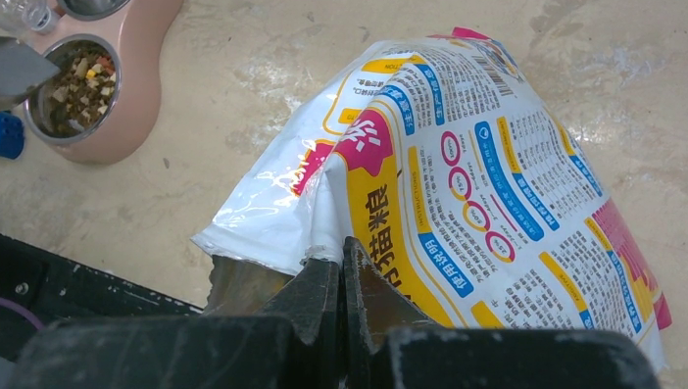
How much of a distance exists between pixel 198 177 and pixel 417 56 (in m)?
0.339

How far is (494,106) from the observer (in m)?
0.253

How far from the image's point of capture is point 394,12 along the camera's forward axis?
465mm

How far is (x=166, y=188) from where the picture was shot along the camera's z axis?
49.3cm

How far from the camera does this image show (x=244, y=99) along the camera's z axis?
488mm

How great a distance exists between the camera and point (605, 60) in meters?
0.404

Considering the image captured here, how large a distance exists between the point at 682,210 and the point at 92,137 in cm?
59.3

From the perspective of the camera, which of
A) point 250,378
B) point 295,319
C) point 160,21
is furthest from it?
point 160,21

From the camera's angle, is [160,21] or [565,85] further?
[160,21]

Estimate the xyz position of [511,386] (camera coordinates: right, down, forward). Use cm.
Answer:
(1.2, 1.4, 3.1)

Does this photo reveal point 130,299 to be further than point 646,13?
Yes

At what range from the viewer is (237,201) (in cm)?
20.7

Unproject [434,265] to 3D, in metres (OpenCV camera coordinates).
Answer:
(0.040, 0.031, 0.188)

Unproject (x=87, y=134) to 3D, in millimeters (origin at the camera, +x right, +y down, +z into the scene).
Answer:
(-284, -66, 469)

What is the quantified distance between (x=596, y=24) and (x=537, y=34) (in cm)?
5.5

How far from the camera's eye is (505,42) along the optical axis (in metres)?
0.430

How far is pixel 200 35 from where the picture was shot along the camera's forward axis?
20.46 inches

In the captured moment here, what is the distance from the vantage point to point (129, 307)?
0.473 meters

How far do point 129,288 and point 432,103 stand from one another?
42.0cm

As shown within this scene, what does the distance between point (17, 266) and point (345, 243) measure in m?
0.549

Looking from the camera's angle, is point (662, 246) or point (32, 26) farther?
point (32, 26)

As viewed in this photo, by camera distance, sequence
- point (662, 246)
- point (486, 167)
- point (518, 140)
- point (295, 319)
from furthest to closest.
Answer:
1. point (662, 246)
2. point (518, 140)
3. point (486, 167)
4. point (295, 319)

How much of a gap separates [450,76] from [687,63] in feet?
1.025
